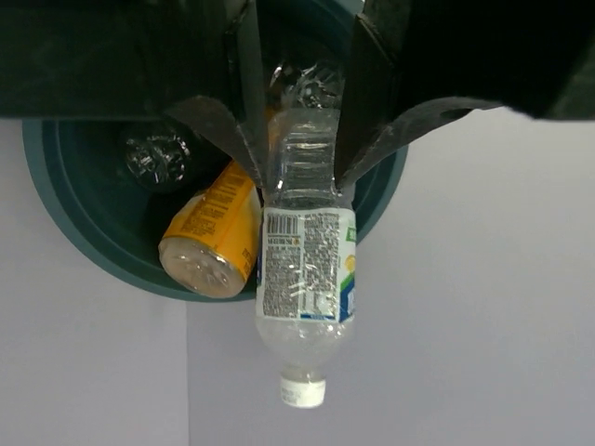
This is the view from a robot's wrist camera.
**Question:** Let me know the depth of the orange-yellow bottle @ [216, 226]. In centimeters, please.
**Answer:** 23.7 cm

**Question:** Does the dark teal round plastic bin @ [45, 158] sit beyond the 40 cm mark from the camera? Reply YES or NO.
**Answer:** NO

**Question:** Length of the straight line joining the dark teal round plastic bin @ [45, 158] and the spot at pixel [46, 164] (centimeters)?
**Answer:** 0.3 cm

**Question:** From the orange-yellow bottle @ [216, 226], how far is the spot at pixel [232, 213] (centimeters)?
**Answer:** 1.5 cm

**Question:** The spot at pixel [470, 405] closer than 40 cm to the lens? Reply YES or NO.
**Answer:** YES

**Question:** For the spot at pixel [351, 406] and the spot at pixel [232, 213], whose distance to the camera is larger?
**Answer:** the spot at pixel [351, 406]

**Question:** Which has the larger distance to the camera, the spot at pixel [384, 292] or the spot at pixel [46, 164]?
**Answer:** the spot at pixel [384, 292]

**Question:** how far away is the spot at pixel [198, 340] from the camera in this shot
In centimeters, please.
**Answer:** 44.5 cm

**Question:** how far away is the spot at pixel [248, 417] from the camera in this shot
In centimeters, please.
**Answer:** 34.7 cm

